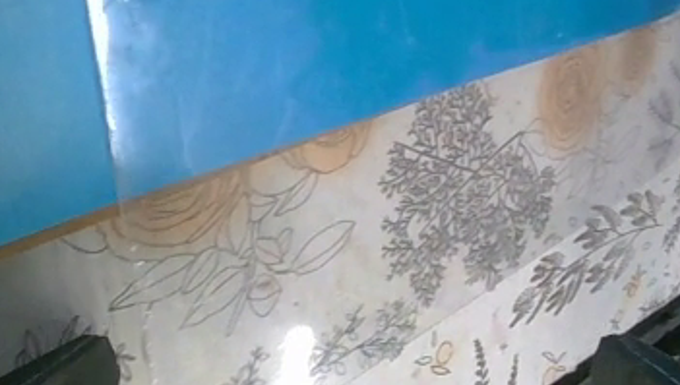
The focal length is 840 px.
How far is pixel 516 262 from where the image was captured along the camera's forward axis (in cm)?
25.6

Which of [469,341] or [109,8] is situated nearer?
[109,8]

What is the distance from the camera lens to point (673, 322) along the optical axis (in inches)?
15.15

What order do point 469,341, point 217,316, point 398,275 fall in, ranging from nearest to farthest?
point 217,316
point 398,275
point 469,341

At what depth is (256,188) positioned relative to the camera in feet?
0.56

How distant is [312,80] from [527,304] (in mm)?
134

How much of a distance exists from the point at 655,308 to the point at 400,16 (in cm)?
22.9

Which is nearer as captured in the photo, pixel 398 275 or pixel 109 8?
pixel 109 8

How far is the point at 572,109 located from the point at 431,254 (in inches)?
2.94

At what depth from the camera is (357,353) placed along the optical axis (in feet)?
0.68

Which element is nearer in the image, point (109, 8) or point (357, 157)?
point (109, 8)

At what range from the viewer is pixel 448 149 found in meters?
0.22

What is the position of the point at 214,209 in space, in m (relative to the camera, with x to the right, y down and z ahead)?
(-0.025, 0.004, 0.165)

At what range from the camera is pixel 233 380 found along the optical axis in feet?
0.58

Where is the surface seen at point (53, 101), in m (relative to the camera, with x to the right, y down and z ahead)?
(-0.044, -0.014, 0.129)

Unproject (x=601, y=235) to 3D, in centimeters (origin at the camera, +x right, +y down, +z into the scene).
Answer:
(9.5, 1.6, 29.8)

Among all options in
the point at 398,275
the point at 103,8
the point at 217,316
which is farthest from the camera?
the point at 398,275

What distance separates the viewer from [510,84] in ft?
0.76

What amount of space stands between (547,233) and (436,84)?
8.9 centimetres

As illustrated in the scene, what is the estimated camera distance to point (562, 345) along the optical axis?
0.30m

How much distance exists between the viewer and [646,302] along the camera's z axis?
0.35 m

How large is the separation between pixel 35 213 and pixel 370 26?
81 millimetres
